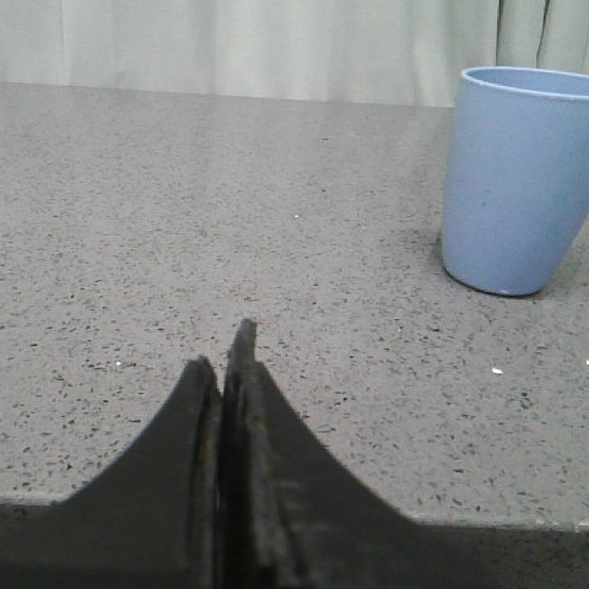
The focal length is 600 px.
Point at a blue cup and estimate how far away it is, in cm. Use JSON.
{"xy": [523, 179], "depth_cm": 28.3}
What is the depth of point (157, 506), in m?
0.064
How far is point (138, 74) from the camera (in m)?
0.748
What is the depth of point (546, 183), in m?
0.281
